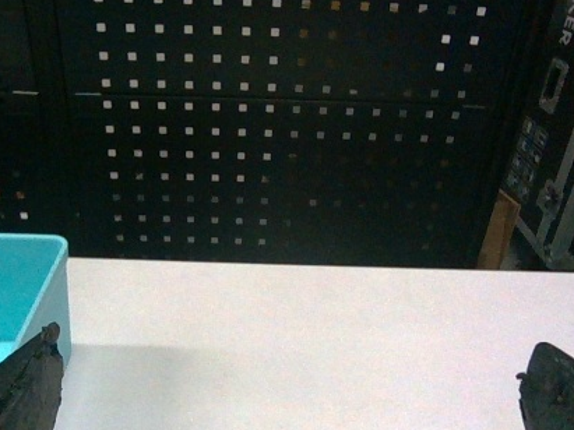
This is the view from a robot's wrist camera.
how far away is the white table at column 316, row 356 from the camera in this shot It's about 17.6 in away.
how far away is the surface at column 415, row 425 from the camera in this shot It's about 15.6 in away.
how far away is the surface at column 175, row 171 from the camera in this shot It's about 32.0 in away.
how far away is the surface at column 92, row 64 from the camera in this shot It's about 28.8 in away.
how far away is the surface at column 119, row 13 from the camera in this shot It's about 27.6 in away.
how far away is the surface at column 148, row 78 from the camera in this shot It's about 29.3 in away.
